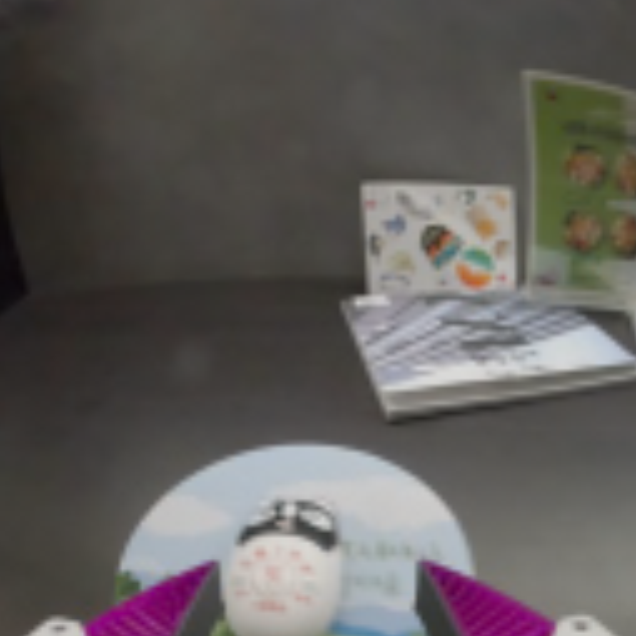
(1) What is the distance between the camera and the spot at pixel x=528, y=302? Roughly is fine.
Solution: About 53 cm.
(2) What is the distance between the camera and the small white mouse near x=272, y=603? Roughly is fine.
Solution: About 17 cm.
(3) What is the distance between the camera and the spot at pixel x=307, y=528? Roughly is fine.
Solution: About 22 cm.
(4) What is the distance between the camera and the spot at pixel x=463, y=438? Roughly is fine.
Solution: About 33 cm.
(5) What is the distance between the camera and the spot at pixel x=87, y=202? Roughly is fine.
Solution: About 68 cm.
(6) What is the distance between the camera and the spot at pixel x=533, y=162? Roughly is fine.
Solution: About 47 cm.
